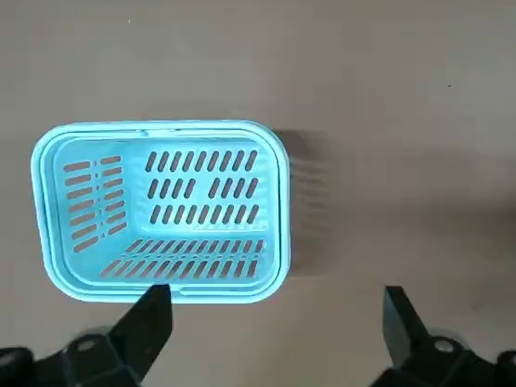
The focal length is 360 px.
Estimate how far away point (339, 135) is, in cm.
60.6
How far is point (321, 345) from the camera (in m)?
0.671
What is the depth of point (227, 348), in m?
0.679
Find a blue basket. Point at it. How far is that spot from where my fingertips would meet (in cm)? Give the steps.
Where the fingertips would meet: pixel (279, 291), depth ≈ 15.6 cm
Blue basket: pixel (145, 204), depth ≈ 63.4 cm
Ahead = object depth − fingertip depth = 63.4 − 15.6 = 47.8 cm
Right of the fingertips ≈ -26.2 cm
Down from the fingertips ≈ 0.2 cm
Distance = √(ahead² + right² + down²) = √(47.8² + (-26.2)² + 0.2²) = 54.5 cm
